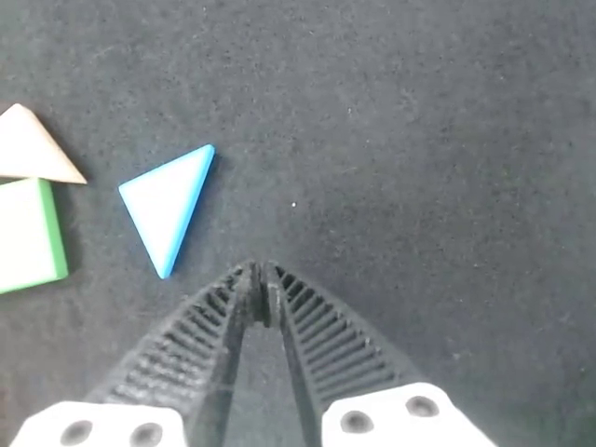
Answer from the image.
How far away from the viewer does the blue triangle @ (167, 207) sit? Reply in plain English.
Answer: The camera is 5.6in from the blue triangle @ (167, 207).
Which of these two is further from the camera: the spot at pixel (423, 309), the spot at pixel (347, 344)? Reply in plain English.
Answer: Probably the spot at pixel (423, 309).
I'm checking: the spot at pixel (36, 114) further than 9in from the camera? Yes or no?
Answer: no
Between the blue triangle @ (167, 207) and the spot at pixel (56, 162), how far is it? Reply in plain English.
Answer: 1.7in or so.
Estimate depth: the spot at pixel (56, 162). Reply in plain English.
Answer: About 5.8in.
